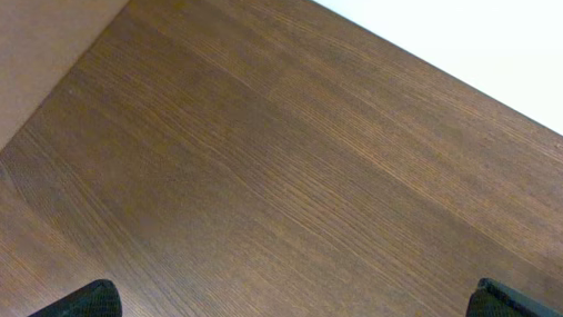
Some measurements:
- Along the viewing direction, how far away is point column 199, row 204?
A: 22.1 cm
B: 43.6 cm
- B: 43.6 cm
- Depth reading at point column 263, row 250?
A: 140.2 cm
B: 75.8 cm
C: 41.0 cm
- C: 41.0 cm
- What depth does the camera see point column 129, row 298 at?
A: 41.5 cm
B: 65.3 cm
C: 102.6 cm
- A: 41.5 cm
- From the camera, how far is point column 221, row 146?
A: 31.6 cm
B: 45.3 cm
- B: 45.3 cm
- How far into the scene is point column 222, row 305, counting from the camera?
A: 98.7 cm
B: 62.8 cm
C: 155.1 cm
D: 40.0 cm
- D: 40.0 cm
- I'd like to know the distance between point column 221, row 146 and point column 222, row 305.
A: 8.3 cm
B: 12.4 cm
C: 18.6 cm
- C: 18.6 cm
